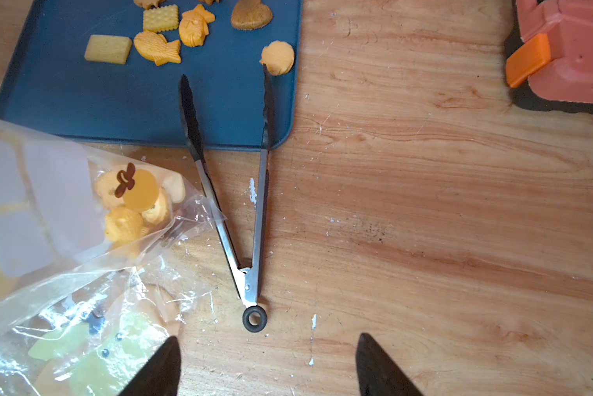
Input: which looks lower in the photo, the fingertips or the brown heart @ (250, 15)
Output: The fingertips are lower in the photo.
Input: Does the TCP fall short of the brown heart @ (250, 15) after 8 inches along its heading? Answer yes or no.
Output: Yes
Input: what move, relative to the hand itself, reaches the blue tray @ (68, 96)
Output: 10.4 inches left, 1.8 inches up and 11.6 inches forward.
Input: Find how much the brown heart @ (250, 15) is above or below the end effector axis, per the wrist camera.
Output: Looks like 5.3 inches up.
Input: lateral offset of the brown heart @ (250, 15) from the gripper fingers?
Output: For the brown heart @ (250, 15): 1.1 inches left.
